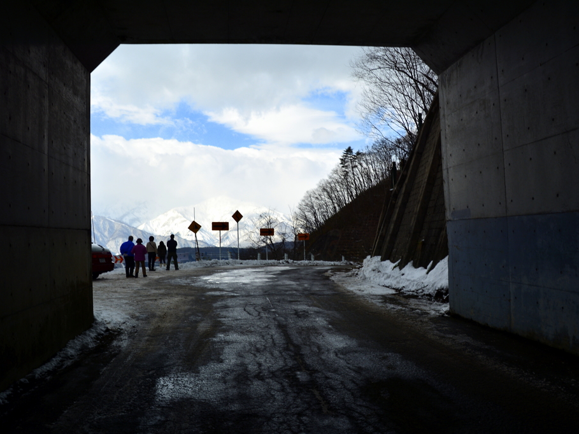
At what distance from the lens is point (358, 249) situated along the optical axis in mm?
48326

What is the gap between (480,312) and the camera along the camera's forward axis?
25.3 feet

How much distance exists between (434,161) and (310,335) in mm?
11566

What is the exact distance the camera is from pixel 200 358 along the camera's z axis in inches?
223

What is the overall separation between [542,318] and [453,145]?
385 centimetres

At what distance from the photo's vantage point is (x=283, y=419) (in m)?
3.75

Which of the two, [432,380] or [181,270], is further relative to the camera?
[181,270]

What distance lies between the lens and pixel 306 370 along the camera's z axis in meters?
5.09

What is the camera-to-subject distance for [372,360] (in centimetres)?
545

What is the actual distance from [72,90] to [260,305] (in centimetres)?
556

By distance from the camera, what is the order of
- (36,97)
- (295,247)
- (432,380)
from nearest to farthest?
(432,380)
(36,97)
(295,247)

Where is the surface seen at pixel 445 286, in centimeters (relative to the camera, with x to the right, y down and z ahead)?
(370, 164, 1102)

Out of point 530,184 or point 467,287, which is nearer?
point 530,184

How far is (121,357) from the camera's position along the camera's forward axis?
230 inches

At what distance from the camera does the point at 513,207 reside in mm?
6866

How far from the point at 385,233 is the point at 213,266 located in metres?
11.4

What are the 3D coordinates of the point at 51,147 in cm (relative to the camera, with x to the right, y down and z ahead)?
(-313, -91, 611)

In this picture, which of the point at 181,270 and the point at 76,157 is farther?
the point at 181,270

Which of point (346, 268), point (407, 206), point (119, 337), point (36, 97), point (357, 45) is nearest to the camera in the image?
point (36, 97)

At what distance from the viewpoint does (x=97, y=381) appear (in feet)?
15.9

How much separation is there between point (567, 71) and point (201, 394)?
562cm

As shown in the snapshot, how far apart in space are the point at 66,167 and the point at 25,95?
1495mm

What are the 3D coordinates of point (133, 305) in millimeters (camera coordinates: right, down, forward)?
(-3523, 1993, 10485)
